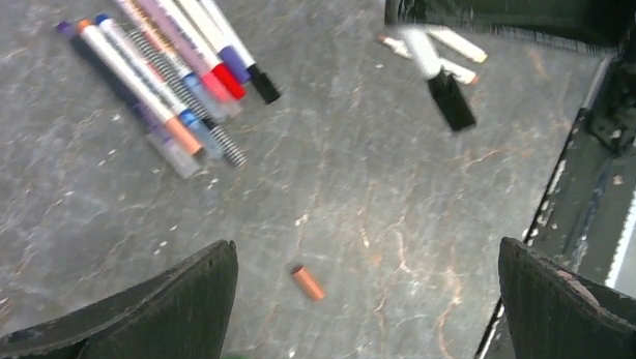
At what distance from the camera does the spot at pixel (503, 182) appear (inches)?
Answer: 17.6 in
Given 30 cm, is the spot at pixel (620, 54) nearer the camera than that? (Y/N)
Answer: Y
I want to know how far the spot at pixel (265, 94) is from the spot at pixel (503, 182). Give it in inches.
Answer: 10.0 in
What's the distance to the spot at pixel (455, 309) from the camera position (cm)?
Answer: 40.8 cm
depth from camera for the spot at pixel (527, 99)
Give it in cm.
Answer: 47.2 cm
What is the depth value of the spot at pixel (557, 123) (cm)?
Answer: 48.0 cm
